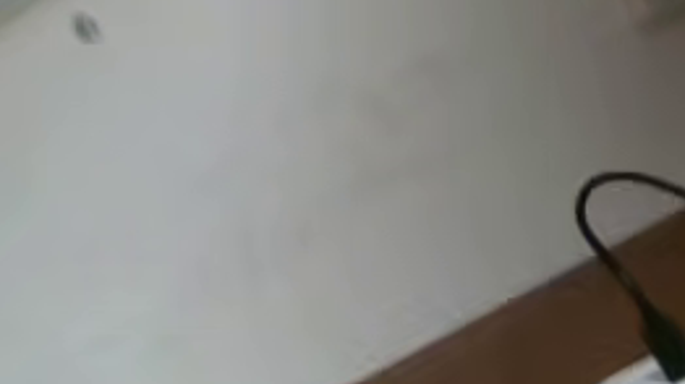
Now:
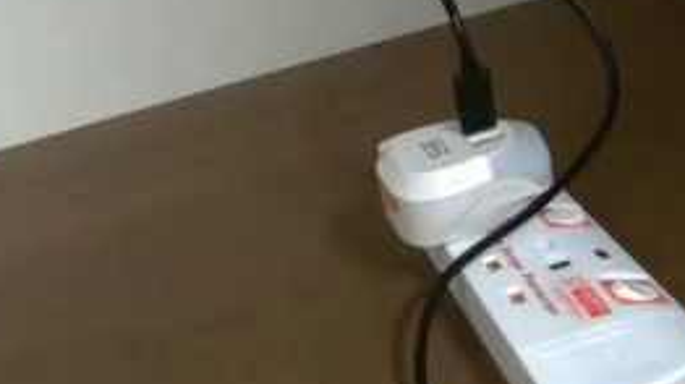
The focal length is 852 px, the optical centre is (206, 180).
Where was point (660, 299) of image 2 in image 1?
out of view
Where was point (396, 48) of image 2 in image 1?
[577, 277]
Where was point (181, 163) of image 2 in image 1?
out of view
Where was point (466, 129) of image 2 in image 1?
[671, 376]
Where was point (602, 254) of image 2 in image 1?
out of view
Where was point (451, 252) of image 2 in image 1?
out of view
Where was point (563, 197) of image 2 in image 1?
out of view
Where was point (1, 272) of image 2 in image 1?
out of view
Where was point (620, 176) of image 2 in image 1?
out of view
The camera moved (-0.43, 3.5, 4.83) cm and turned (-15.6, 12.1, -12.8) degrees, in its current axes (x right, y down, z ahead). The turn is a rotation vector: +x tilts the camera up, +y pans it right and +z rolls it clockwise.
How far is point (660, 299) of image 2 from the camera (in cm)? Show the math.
Same point in image 1: out of view, so can't triangulate
Depth ≈ 30.7 cm
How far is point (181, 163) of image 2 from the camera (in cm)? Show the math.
Same point in image 1: out of view, so can't triangulate
Depth ≈ 54.2 cm
